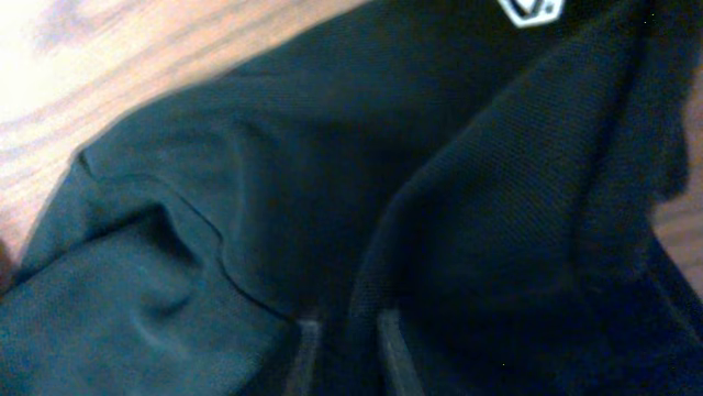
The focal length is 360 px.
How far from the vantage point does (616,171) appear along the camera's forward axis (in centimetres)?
9.9

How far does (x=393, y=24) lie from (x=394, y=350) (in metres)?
0.096

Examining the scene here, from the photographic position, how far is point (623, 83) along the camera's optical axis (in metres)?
0.099

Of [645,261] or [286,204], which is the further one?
[286,204]

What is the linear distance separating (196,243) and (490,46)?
0.436 feet

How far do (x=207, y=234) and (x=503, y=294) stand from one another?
0.113 m

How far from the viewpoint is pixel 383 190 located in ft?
0.396

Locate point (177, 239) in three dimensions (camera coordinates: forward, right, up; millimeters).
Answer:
(155, -75, -19)

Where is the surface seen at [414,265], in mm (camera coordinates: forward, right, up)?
(114, 21, -22)

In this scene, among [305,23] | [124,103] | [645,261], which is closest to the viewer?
[645,261]

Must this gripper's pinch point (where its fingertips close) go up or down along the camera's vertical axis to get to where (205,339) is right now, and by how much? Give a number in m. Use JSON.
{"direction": "down", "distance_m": 0.024}

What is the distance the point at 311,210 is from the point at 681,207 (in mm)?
107

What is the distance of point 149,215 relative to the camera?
159 millimetres

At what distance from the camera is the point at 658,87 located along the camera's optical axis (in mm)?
95

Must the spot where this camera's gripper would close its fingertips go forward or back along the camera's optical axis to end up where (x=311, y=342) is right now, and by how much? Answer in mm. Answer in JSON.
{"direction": "back", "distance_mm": 23}

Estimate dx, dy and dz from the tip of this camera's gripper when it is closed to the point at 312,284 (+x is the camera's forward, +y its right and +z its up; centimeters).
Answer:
(3.1, -1.2, 0.4)

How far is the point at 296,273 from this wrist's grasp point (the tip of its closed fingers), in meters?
0.039

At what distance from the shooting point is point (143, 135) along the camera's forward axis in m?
0.147

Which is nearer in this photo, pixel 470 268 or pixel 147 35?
pixel 470 268

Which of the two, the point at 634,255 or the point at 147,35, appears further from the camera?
the point at 147,35

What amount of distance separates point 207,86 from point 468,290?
0.386 feet

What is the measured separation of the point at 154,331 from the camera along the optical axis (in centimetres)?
16.0

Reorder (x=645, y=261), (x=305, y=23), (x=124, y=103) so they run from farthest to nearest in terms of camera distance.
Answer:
(x=124, y=103) > (x=305, y=23) > (x=645, y=261)

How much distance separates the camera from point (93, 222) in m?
0.166

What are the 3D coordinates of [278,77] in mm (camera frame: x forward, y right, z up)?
(127, -25, 43)

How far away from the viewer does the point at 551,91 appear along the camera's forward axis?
0.337 ft

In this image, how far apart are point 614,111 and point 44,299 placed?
0.826 ft
